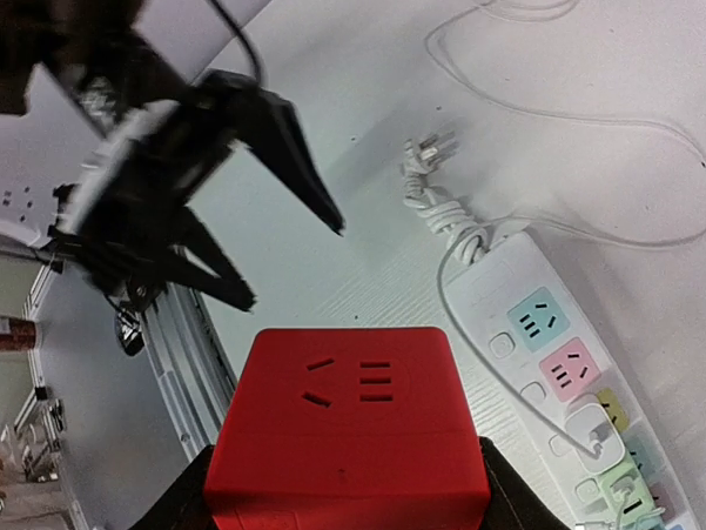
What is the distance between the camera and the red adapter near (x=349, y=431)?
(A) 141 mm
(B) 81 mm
(B)

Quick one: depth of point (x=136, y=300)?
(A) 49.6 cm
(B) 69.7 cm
(A)

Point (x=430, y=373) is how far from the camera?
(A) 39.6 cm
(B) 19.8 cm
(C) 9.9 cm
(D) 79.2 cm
(C)

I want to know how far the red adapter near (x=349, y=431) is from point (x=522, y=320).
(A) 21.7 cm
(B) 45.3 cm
(A)

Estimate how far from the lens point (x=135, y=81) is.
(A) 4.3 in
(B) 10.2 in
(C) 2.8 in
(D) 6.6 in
(D)

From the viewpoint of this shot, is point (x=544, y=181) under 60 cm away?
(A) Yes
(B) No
(A)

